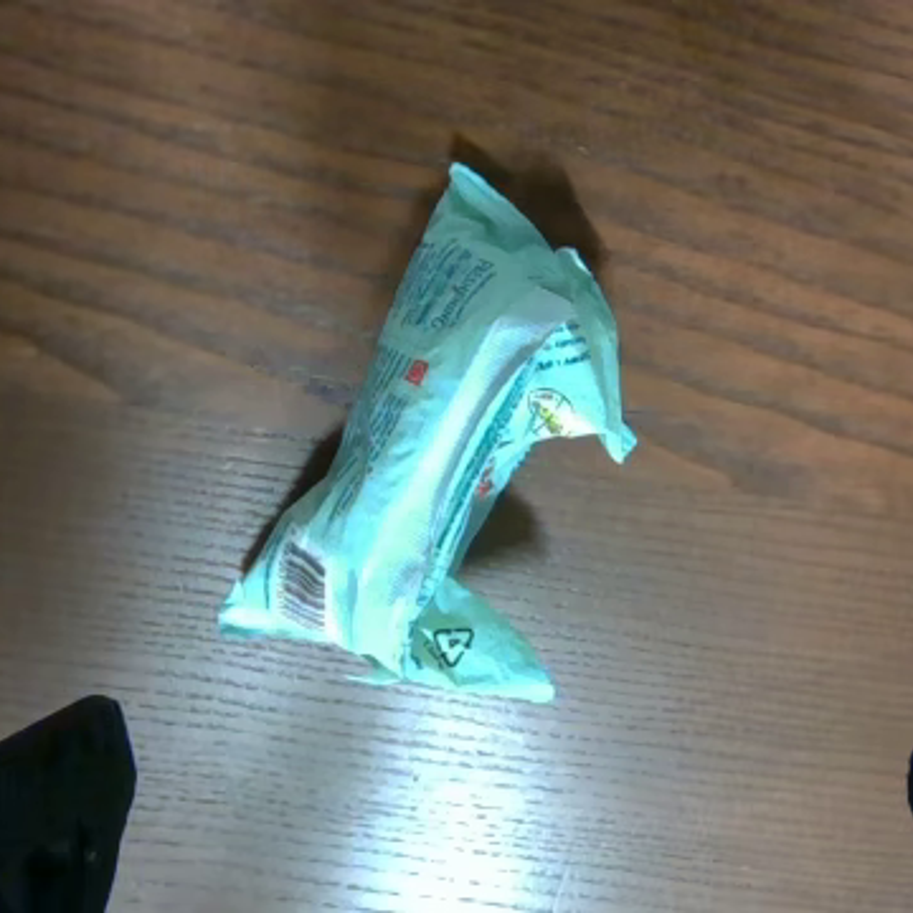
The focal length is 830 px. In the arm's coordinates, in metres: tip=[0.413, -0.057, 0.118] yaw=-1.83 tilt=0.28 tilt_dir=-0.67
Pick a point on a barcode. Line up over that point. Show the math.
Barcode: at (303, 584)
Where the gripper would land: (468, 542)
Offset right in the image ≈ -0.036 m
Offset up in the image ≈ -0.012 m
Image right, in the arm's axes = (cos(yaw), sin(yaw)) = (cos(-1.83), sin(-1.83)) = (-0.256, -0.967)
Image up, in the arm's axes = (-sin(yaw), cos(yaw)) = (0.967, -0.256)
Move = offset right * image right + offset up * image up = -0.036 * (-0.256, -0.967) + (-0.012) * (0.967, -0.256) = (-0.002, 0.038) m
Goal = tip + move = (0.413, -0.057) + (-0.002, 0.038) = (0.411, -0.019) m
Length of the move = sqrt((-0.002)^2 + 0.038^2) = 0.038 m
Lined up already (within 0.02 m)? 0.038 >= 0.02, so no
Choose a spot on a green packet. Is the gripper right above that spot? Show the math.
Green packet: at (447, 445)
Where the gripper would land: (468, 542)
Offset right in the image ≈ -0.005 m
Offset up in the image ≈ 0.022 m
Image right, in the arm's axes = (cos(yaw), sin(yaw)) = (cos(-1.83), sin(-1.83)) = (-0.256, -0.967)
Image up, in the arm's axes = (-sin(yaw), cos(yaw)) = (0.967, -0.256)
Move = offset right * image right + offset up * image up = -0.005 * (-0.256, -0.967) + 0.022 * (0.967, -0.256) = (0.023, -0.001) m
Goal = tip + move = (0.413, -0.057) + (0.023, -0.001) = (0.436, -0.058) m
Length of the move = sqrt(0.023^2 + (-0.001)^2) = 0.023 m
Lined up (within 0.02 m)? 0.023 >= 0.02, so no
